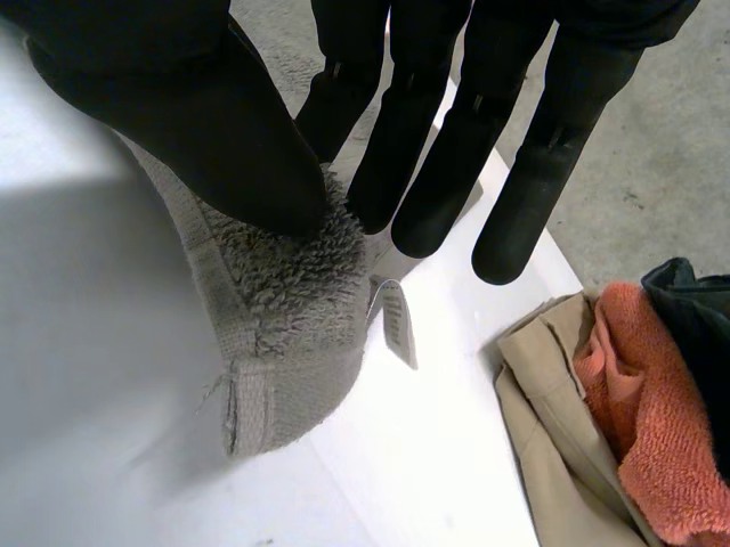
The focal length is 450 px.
Prompt: Camera distance of point (470, 236) in millimeters? Just the number.
Response: 369

Prompt: is point (25, 500) closer than 200 mm to the camera
Response: yes

Prompt: Tell me the distance from the viewpoint to point (582, 362). In millimeters, please. Just the number.
Response: 267

Prompt: Point (152, 423) is how far from point (184, 284) in millimeters? Just the number.
Response: 47

Prompt: Roughly how far is point (25, 500) from point (382, 202) in the actual scene in millimeters? Just the number.
Response: 111

Prompt: Camera-wise, point (152, 423) or point (184, 284), which is closer?
Response: point (152, 423)

Prompt: Give me the direct distance from point (582, 362) to point (470, 236). In millimeters, please. Just the number.
Response: 138

Prompt: Which of these is closer to the viewer: point (454, 308) or point (382, 202)?
Response: point (382, 202)

